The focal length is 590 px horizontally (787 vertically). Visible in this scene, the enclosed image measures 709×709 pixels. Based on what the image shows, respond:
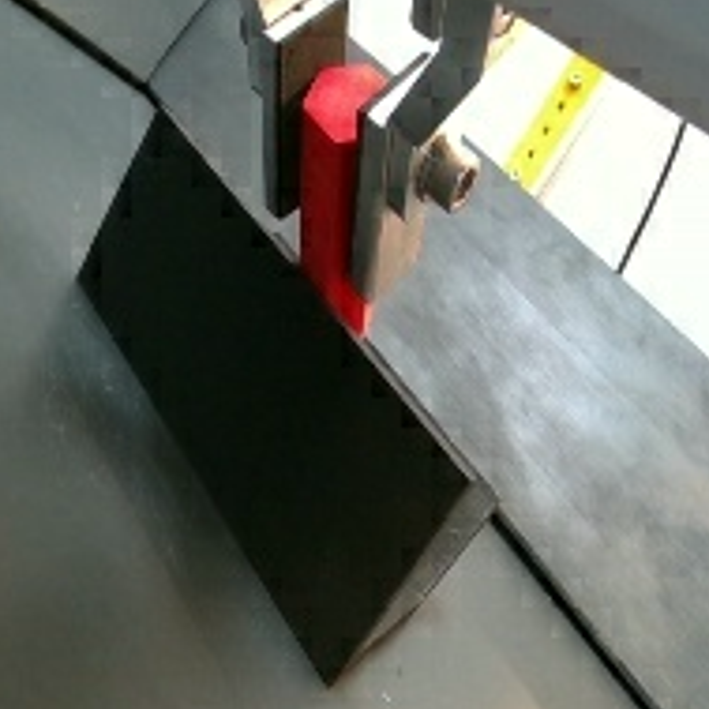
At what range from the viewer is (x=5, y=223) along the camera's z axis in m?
0.166

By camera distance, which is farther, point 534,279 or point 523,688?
point 534,279

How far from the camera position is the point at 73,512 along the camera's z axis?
110mm

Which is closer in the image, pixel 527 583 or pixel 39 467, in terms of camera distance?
pixel 39 467

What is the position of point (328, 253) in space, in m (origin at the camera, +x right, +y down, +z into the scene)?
(-0.007, -0.018, 0.143)

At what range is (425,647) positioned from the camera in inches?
7.22

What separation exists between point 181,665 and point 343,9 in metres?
0.111

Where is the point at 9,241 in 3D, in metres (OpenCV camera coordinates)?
(-0.100, -0.024, 0.160)

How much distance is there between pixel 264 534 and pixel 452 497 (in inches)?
1.85

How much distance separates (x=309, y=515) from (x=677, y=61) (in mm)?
102

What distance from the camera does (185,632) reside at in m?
0.112

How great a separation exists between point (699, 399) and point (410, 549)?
354 mm

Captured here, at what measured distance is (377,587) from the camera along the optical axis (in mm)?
132

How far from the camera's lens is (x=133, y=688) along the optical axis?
9.4cm

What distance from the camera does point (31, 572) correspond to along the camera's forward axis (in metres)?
0.094

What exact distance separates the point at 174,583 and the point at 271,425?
38mm

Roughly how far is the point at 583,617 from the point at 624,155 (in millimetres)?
342

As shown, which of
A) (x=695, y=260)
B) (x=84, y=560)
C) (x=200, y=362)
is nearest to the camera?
(x=84, y=560)

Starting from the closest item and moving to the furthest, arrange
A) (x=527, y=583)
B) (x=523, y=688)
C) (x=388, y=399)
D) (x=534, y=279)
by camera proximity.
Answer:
(x=388, y=399) < (x=523, y=688) < (x=527, y=583) < (x=534, y=279)

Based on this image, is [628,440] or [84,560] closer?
[84,560]

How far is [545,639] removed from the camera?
0.279 meters

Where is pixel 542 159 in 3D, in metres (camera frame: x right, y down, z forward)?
(0.166, -0.131, 0.538)

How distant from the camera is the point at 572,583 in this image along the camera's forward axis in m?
0.335
